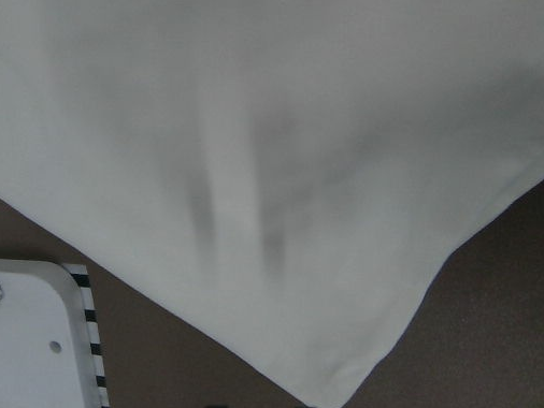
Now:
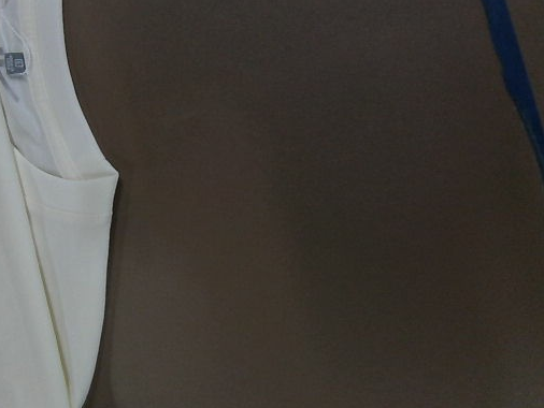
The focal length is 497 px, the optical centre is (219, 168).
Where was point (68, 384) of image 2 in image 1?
out of view
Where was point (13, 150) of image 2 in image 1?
out of view
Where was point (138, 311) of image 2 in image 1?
out of view
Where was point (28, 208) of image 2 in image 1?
out of view
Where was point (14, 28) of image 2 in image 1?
out of view
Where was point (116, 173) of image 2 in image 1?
out of view
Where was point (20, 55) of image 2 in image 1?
out of view
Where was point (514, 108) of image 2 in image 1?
out of view
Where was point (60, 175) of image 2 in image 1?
out of view
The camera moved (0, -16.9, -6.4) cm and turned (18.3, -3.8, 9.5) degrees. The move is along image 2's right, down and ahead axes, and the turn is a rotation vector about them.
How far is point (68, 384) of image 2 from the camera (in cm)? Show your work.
Match in image 1: out of view, so can't triangulate
Depth by eye ≈ 29.8 cm
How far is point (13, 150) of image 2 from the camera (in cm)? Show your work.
Match in image 1: out of view, so can't triangulate
Depth by eye ≈ 30.4 cm
